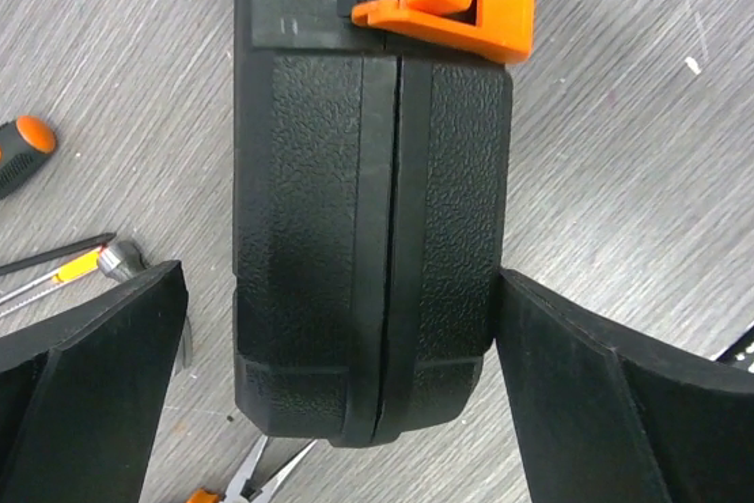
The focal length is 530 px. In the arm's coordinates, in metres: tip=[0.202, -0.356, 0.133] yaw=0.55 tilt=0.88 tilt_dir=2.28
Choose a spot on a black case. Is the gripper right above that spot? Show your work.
Black case: pixel (372, 135)
Going straight down, the gripper lands at: (335, 276)
Offset right in the image ≈ 0.015 m
Offset up in the image ≈ 0.036 m
Image right, in the arm's axes = (cos(yaw), sin(yaw)) = (cos(0.55), sin(0.55)) = (0.853, 0.523)
Image up, in the arm's axes = (-sin(yaw), cos(yaw)) = (-0.523, 0.853)
Move = offset right × image right + offset up × image up = 0.015 × (0.853, 0.523) + 0.036 × (-0.523, 0.853) = (-0.006, 0.039) m
Goal = tip + move = (0.202, -0.356) + (-0.006, 0.039) = (0.196, -0.317) m
Length of the move = √((-0.006)² + 0.039²) = 0.039 m
Lined up (within 0.02 m)? 0.039 ≥ 0.02, so no
